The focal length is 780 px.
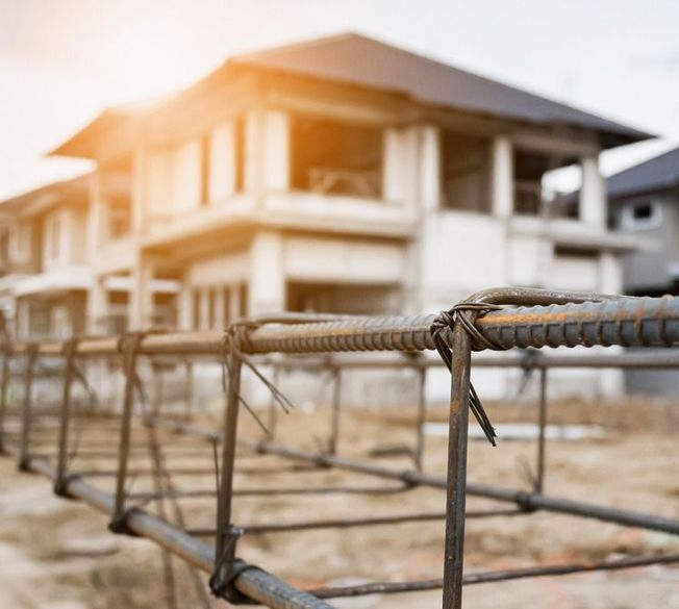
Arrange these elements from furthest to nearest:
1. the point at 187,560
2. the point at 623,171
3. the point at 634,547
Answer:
the point at 623,171
the point at 634,547
the point at 187,560

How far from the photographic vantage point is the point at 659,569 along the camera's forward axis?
12.7 ft

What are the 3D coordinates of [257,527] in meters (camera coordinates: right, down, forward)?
(-0.29, 0.78, 2.76)

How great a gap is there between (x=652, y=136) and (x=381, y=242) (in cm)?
782

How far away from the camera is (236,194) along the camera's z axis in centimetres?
1706

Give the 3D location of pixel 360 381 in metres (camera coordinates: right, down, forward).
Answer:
(0.48, 1.74, 17.70)

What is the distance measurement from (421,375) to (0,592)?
228 cm

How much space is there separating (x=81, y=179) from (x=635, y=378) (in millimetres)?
19424

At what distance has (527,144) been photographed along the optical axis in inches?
783

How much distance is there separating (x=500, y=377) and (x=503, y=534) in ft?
48.1

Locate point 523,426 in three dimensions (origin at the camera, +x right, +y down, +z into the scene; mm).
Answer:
(3096, 2052, 13188)

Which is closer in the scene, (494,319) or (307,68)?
(494,319)

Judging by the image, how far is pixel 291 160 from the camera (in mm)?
22250

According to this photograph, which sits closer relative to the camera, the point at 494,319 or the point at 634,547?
the point at 494,319

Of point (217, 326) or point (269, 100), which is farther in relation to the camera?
point (217, 326)

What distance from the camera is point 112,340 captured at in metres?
3.03

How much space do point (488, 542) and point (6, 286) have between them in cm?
2934

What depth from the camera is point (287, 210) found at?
53.8 ft

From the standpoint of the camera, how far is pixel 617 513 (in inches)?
119

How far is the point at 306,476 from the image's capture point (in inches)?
276

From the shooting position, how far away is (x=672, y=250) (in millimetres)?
24391

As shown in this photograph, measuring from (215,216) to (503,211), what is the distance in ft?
23.0

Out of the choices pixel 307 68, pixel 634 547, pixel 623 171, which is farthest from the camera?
pixel 623 171
